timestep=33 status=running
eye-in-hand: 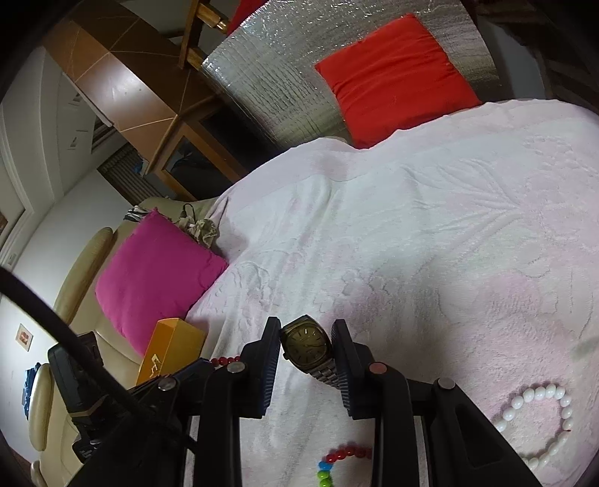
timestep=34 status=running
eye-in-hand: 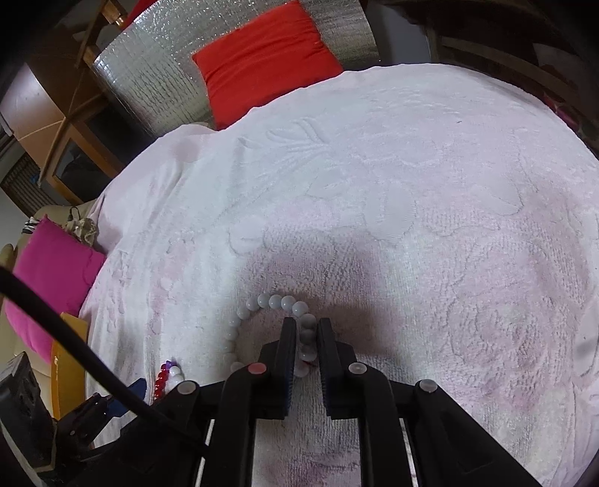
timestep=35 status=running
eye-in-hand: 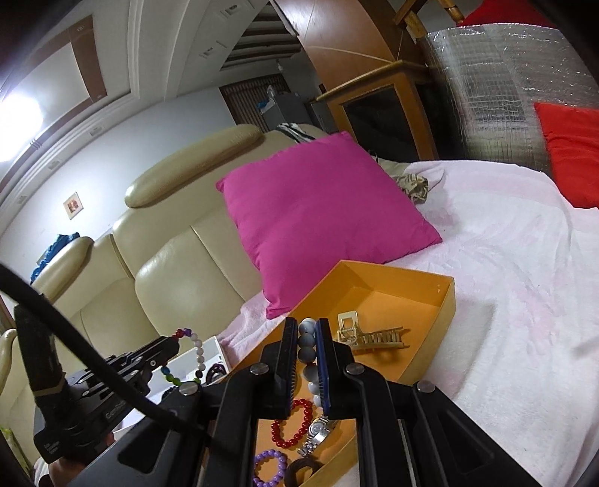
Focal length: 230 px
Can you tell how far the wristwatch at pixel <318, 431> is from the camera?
20.5 centimetres

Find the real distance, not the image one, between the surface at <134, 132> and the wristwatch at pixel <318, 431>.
432.0 centimetres

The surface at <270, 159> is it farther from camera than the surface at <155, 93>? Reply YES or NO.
NO

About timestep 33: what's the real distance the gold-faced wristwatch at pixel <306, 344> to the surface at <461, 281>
14.1 centimetres

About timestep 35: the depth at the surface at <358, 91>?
67.8 centimetres

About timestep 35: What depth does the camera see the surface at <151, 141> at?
275.8 centimetres

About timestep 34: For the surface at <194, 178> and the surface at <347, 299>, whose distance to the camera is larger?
the surface at <194, 178>

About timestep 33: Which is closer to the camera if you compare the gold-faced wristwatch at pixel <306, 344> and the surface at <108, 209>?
the gold-faced wristwatch at pixel <306, 344>

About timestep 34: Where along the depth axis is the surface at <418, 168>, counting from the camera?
15.7 centimetres

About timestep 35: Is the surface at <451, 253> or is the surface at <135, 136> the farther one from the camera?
the surface at <135, 136>

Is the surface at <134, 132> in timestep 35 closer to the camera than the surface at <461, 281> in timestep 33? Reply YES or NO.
NO

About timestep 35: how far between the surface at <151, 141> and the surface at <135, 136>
33.9 centimetres

